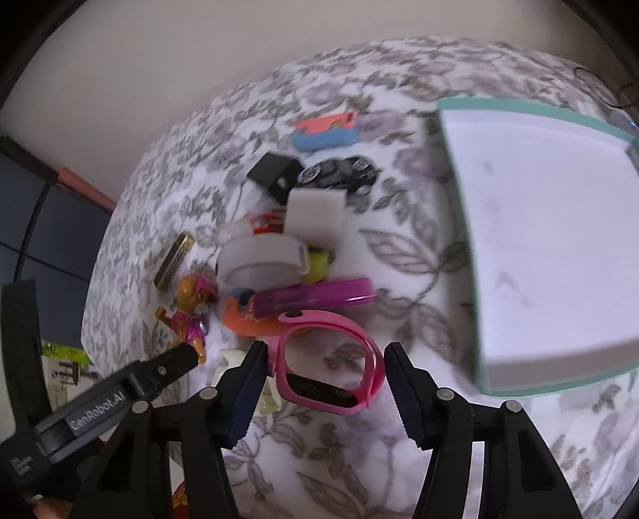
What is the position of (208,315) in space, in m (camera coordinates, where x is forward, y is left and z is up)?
(0.225, 0.115, -0.034)

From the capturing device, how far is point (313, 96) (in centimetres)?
27.0

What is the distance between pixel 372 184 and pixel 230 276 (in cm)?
13.1

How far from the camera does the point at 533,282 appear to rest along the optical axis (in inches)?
4.75

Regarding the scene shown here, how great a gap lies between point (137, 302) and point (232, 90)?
1.653 ft

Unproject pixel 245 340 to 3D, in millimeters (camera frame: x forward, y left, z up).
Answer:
(199, 67, -50)

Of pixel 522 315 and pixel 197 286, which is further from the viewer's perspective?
pixel 197 286

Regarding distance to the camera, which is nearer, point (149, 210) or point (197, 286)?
point (197, 286)

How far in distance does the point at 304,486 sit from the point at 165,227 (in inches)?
14.89

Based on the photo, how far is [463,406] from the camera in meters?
0.06

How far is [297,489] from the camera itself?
0.14m

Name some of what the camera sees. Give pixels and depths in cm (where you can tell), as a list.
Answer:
- teal-rimmed box (459, 191): 13.4 cm
- pink band (332, 365)

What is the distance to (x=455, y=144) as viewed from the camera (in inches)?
6.68

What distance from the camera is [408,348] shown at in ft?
0.49

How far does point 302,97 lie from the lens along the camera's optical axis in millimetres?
280

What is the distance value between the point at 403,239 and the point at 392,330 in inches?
2.60

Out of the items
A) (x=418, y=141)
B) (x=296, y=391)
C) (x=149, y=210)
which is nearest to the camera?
(x=296, y=391)

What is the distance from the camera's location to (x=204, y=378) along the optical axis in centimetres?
20.6
